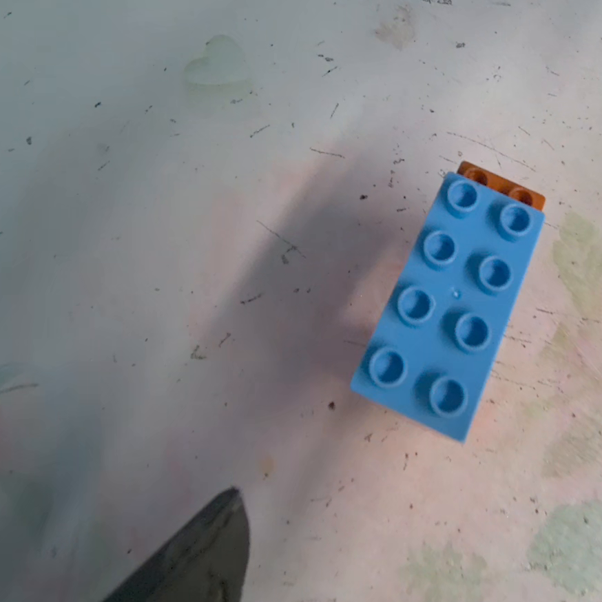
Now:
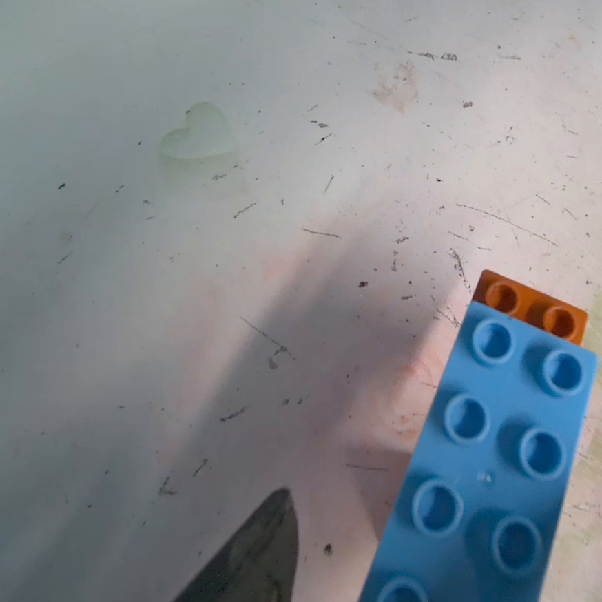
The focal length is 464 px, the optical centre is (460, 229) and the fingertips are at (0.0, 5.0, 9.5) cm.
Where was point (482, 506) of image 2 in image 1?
[450, 307]
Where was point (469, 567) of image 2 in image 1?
[438, 343]
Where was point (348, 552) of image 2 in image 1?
[347, 410]
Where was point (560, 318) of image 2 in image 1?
[522, 195]
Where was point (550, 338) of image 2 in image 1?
[509, 199]
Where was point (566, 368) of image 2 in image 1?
[520, 219]
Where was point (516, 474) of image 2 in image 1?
[477, 289]
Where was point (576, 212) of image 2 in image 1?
[553, 143]
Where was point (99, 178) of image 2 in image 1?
[130, 99]
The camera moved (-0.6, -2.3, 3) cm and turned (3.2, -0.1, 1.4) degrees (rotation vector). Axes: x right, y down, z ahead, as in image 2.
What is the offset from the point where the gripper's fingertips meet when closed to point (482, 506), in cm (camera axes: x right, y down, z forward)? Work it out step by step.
Match in image 1: (450, 307)
Lens distortion: small
With the camera's turn undone = (450, 307) rotated by (-3.2, 0.1, -1.4) degrees = (453, 334)
Disparity in y = 334 - 506 = -172 px
Pixels from centre = 334 - 229 = 105 px
Depth = (focal length · move down - pixels from centre · move ahead) / disparity = (464 · (-2.3) - 105 · 3) / (-172) = (-1067.2 - 315) / (-172) = -1382.2 / (-172) = 8.0 cm
Right of the camera ≈ 0.4 cm
Down from the camera ≈ 4.5 cm
Offset = (right, down, depth) - fingertips = (0.4, 4.5, 8.0) - (0.0, 5.0, 9.5) = (0.4, -0.5, -1.5) cm
Is that point where the fingertips would close? maybe
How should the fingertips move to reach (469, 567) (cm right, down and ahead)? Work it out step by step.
Match in image 1: (438, 343)
Lens distortion: small
With the camera's turn undone = (438, 343) rotated by (-3.2, 0.1, -1.4) degrees = (442, 371)
Disparity in y = 371 - 567 = -196 px
Pixels from centre = 371 - 229 = 142 px
Depth = (focal length · move down - pixels from centre · move ahead) / disparity = (464 · (-2.3) - 142 · 3) / (-196) = (-1067.2 - 426) / (-196) = -1493.2 / (-196) = 7.6 cm
Right of the camera ≈ 0.2 cm
Down from the camera ≈ 5.2 cm
Offset = (right, down, depth) - fingertips = (0.2, 5.2, 7.6) - (0.0, 5.0, 9.5) = (0.2, 0.2, -1.9) cm
Is that point where the fingertips would close? yes
